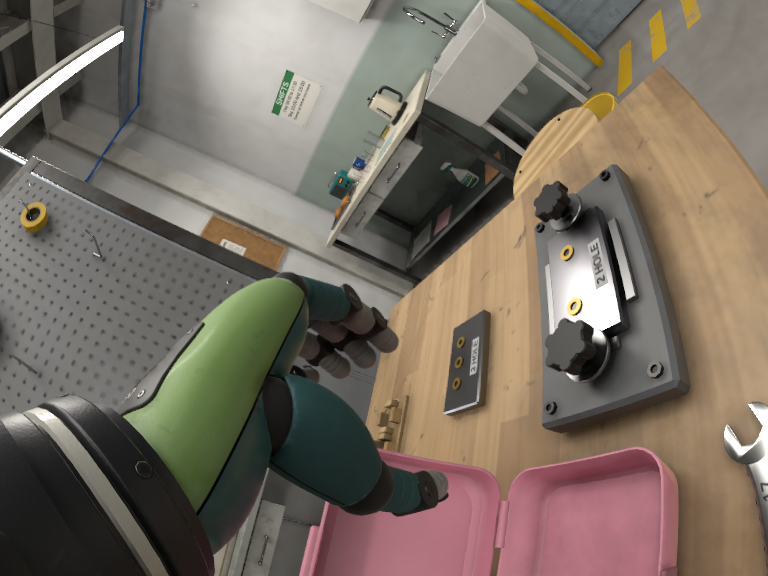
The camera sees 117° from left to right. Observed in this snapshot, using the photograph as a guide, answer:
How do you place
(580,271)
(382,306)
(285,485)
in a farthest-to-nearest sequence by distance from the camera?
(382,306)
(285,485)
(580,271)

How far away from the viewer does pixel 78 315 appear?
521 mm

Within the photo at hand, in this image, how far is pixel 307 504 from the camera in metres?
2.229

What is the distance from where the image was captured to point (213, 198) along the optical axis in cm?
283.8

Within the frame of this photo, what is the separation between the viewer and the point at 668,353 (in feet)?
0.662

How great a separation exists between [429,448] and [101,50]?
2741 mm

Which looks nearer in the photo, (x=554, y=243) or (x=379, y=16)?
(x=554, y=243)

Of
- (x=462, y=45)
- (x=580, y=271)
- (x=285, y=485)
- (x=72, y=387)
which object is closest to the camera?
(x=580, y=271)

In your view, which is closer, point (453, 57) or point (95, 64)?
point (453, 57)

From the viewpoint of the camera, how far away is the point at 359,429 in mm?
105

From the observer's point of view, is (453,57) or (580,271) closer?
(580,271)

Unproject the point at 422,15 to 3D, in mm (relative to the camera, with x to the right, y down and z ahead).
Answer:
(230, -1627, 1841)

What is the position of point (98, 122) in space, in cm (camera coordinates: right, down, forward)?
(-278.1, -161.2, 269.0)

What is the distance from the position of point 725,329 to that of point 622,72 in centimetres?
222.8

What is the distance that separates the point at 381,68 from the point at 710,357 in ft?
8.457

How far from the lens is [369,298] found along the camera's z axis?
3.242 m

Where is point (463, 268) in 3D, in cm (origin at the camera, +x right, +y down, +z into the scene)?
(13.2, -3.2, 61.5)

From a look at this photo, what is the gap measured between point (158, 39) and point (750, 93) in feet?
12.023

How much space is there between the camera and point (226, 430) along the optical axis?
7.4 centimetres

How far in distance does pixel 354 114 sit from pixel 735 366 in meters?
2.805

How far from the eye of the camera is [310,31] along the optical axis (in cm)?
208.4

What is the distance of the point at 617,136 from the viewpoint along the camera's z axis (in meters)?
0.364

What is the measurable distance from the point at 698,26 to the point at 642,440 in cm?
216.4
